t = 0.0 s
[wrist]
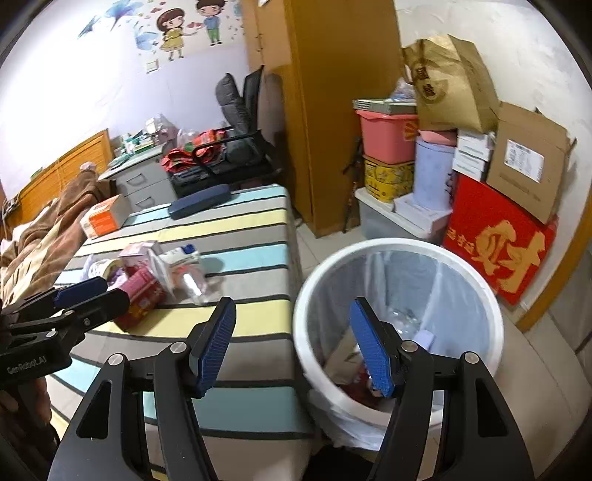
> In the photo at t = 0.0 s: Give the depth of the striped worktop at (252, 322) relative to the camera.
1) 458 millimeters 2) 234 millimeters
2) 234 millimeters
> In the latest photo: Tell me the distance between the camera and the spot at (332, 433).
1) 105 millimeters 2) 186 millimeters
2) 186 millimeters
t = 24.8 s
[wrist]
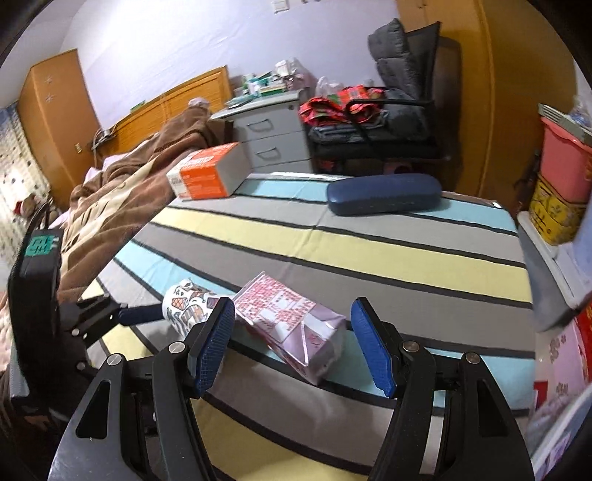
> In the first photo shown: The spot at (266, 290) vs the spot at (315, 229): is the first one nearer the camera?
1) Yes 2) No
1) Yes
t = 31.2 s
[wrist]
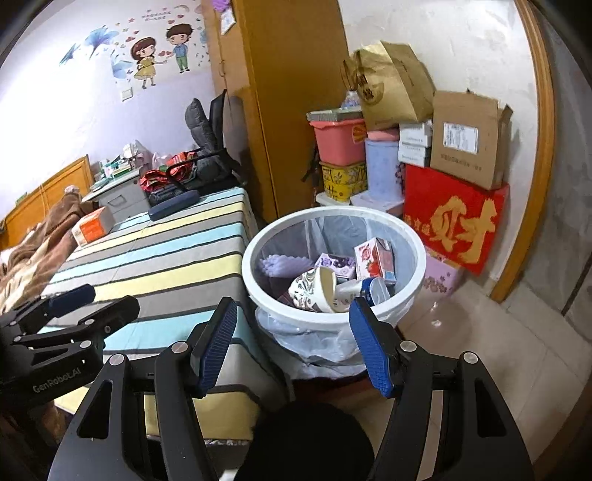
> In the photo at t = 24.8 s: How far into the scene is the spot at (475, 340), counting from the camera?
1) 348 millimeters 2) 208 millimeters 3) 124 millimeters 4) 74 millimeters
3) 124 millimeters
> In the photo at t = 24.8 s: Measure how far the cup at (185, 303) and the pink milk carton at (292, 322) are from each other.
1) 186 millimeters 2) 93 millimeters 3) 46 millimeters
2) 93 millimeters
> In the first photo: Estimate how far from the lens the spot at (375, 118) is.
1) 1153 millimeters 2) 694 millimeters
2) 694 millimeters
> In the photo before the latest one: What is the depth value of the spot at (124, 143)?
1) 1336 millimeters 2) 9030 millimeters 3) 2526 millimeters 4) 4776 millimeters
1) 1336 millimeters
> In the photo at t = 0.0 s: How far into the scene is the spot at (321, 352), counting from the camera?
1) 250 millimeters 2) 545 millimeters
1) 250 millimeters
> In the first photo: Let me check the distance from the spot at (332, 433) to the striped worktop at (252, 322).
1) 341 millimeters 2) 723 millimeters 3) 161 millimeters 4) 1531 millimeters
3) 161 millimeters
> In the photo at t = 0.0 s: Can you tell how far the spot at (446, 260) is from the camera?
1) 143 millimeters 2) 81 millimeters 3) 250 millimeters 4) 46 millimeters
3) 250 millimeters
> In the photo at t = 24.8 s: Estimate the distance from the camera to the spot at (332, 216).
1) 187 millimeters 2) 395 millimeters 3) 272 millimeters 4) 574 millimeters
3) 272 millimeters
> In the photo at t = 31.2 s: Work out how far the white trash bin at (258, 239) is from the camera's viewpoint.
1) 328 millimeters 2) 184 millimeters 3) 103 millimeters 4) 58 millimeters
1) 328 millimeters
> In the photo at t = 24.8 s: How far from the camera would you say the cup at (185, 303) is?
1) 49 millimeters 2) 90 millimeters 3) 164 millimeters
3) 164 millimeters
